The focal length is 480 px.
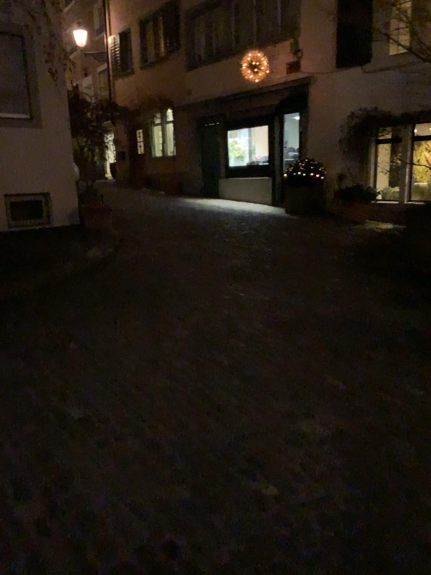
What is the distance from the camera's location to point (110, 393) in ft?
9.21

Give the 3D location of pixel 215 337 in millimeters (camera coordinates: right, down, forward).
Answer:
(7, 428, 3670)

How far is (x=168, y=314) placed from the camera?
4195mm

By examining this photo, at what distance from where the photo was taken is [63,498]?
193 centimetres

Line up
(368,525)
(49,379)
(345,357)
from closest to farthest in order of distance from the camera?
(368,525) < (49,379) < (345,357)

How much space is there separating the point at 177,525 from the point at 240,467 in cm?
43

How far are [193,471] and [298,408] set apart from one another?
78cm

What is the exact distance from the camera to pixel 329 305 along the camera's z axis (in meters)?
4.43

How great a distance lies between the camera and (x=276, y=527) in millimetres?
1771

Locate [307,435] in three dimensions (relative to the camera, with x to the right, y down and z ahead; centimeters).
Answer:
(46, 77, 237)

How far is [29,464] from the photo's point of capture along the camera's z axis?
2.15 metres

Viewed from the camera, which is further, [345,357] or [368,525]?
[345,357]

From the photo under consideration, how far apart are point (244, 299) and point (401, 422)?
231cm

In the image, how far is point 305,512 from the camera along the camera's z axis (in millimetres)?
1849

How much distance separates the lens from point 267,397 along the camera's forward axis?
275 cm

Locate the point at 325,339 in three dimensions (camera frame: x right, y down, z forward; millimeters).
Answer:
(844, 441, 3631)

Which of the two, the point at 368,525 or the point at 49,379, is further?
the point at 49,379

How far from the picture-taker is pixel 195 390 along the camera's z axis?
283 centimetres

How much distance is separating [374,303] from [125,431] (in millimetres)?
2934

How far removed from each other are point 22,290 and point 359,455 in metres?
3.82

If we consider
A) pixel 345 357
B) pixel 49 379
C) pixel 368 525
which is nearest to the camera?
pixel 368 525

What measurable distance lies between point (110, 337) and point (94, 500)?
1.85 meters
